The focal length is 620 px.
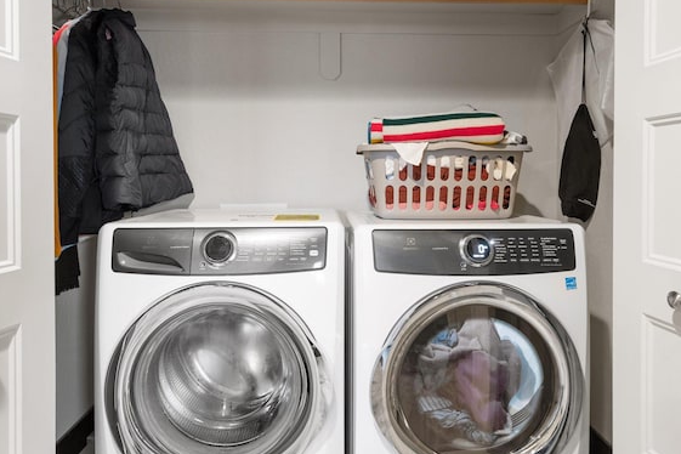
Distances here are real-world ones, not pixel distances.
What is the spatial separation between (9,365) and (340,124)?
1539 millimetres

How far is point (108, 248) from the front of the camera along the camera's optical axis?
1669 mm

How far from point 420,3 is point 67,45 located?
3.77 ft

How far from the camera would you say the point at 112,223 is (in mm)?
1718

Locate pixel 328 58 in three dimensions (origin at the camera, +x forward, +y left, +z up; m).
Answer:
(2.38, 0.05, 0.65)

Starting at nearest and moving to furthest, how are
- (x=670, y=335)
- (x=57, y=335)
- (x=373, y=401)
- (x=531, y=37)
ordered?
(x=670, y=335) → (x=373, y=401) → (x=57, y=335) → (x=531, y=37)

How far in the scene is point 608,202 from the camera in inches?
79.3

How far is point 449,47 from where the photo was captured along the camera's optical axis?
7.85 ft

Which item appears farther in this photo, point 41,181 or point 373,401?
point 373,401

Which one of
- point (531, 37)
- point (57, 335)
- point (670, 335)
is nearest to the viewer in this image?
point (670, 335)

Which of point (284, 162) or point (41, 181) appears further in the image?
point (284, 162)

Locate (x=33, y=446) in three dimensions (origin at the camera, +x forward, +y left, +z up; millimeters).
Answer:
(1252, 612, -436)

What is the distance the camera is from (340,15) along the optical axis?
2359 mm

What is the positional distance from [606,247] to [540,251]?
0.48m

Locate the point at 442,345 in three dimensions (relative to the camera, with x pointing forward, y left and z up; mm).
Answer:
(1672, -277, -321)

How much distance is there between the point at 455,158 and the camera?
1809mm

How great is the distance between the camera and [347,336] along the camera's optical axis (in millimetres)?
1844

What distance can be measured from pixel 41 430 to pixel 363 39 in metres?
1.73

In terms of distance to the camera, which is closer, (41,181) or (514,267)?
(41,181)

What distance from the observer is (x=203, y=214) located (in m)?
2.03

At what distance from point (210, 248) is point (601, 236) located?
4.24ft

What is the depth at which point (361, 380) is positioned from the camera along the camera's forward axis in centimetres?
163

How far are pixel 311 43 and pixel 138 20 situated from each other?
0.66 meters
